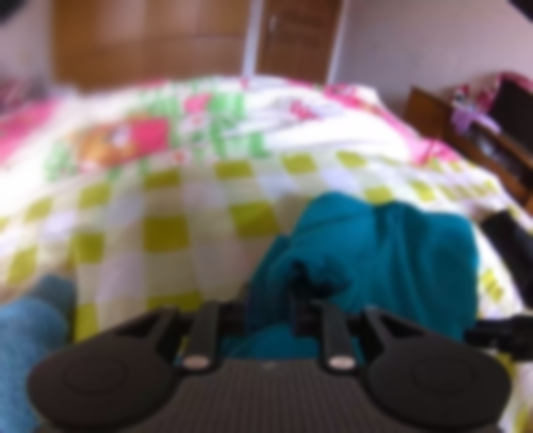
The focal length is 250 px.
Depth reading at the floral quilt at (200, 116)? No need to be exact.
approx. 17 inches

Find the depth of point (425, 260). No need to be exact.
approx. 8 inches

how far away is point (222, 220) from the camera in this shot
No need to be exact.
approx. 12 inches

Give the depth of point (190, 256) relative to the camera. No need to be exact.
approx. 10 inches

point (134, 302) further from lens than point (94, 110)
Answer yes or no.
no

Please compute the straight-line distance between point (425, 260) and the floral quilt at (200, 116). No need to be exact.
approx. 18 inches

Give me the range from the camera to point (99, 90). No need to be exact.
approx. 55 inches

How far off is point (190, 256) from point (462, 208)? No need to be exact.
approx. 20 inches

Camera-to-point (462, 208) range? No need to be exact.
approx. 16 inches

